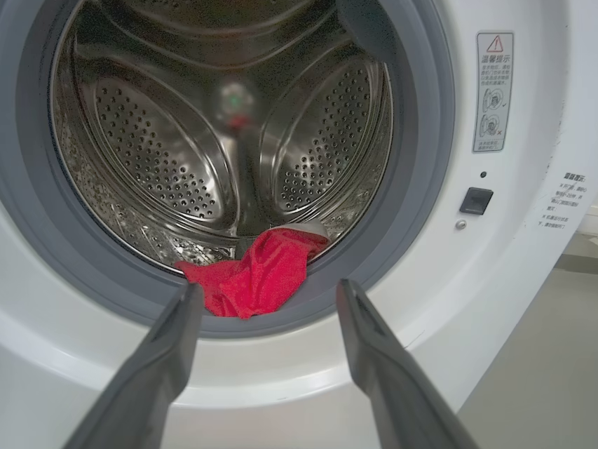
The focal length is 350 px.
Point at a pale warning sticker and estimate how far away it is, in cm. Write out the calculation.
Pixel: (493, 91)
Edges: (491, 152), (495, 31)
Size in pixels = √((495 − 491)² + (152 − 31)²) = 121 px
True size ≈ 7.9 cm
Depth = focal length × true size / size in pixels = 350 × 7.9 / 121 = 22.9 cm
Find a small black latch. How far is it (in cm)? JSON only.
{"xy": [476, 200], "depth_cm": 27.3}
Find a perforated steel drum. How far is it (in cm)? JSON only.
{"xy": [160, 148], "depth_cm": 57.3}
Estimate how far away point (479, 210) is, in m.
0.28
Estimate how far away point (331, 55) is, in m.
0.52
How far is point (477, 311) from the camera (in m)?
0.31
